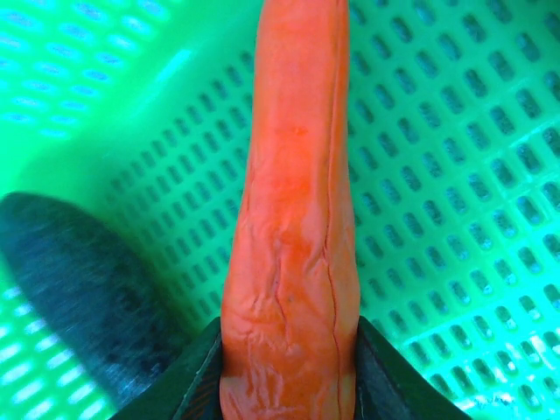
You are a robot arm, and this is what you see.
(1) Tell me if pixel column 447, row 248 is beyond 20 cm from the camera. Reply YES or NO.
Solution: NO
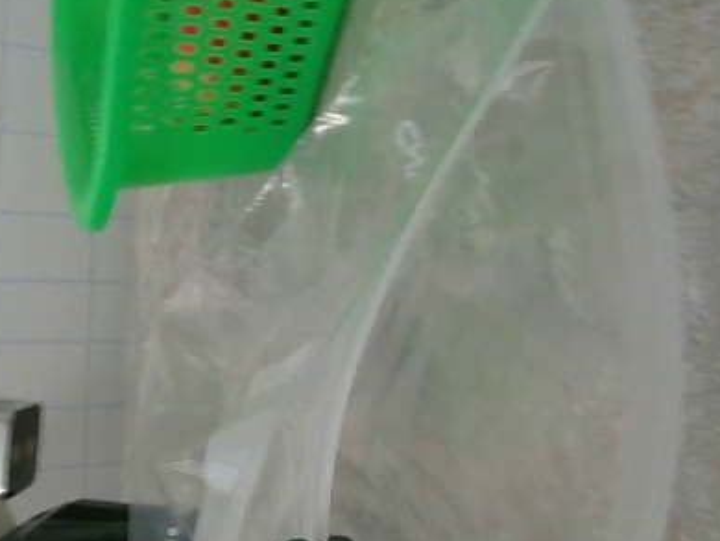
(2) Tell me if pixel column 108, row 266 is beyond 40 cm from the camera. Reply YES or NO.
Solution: YES
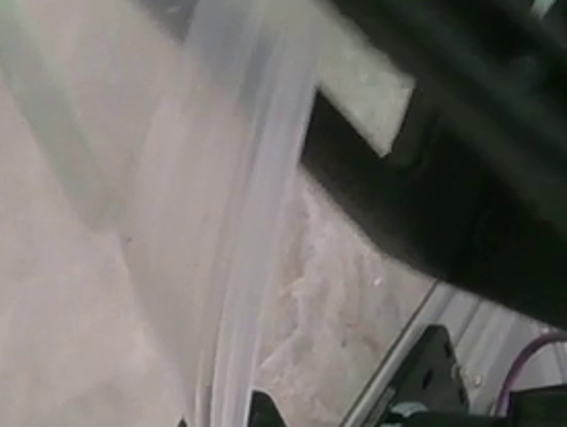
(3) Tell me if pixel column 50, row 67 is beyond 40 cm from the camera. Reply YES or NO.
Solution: NO
